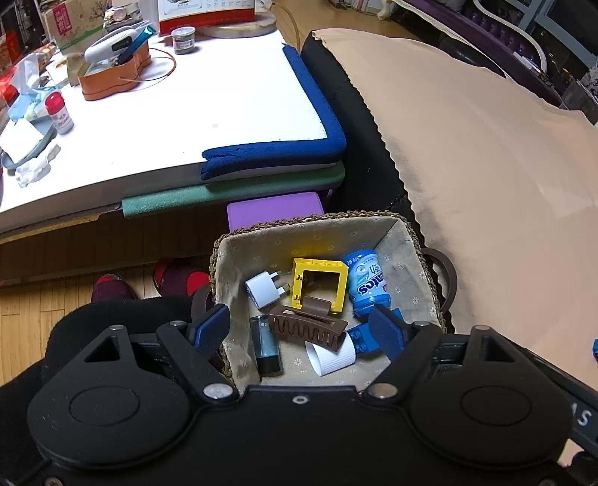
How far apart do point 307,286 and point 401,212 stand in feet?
0.475

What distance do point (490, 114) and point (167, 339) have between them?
0.593m

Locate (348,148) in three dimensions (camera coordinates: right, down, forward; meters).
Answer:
(0.071, -0.147, 0.412)

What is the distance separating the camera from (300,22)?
1.318m

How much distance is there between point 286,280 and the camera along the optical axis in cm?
34.3

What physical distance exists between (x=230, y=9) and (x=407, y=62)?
0.427 meters

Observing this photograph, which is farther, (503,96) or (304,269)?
(503,96)

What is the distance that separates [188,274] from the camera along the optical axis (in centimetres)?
49.1

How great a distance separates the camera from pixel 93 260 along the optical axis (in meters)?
0.525

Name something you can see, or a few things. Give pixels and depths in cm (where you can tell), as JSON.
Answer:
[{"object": "white plug adapter", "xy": [264, 290], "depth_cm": 30.3}, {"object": "woven basket", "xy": [401, 263], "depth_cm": 31.2}, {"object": "yellow frame brick", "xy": [320, 284], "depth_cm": 32.7}, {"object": "purple block", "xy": [275, 213]}, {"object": "low white table", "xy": [187, 112], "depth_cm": 38.0}, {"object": "white cap", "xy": [331, 355], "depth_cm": 27.2}]

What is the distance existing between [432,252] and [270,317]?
189 mm

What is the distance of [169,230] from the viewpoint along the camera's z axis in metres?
0.557

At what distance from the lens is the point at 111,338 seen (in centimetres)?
7.8

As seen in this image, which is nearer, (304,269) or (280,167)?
(304,269)

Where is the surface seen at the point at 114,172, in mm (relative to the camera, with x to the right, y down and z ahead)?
(-257, -98, 312)

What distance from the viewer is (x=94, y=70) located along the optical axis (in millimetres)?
345

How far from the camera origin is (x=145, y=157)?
330 mm

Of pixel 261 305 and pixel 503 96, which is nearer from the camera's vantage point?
pixel 261 305
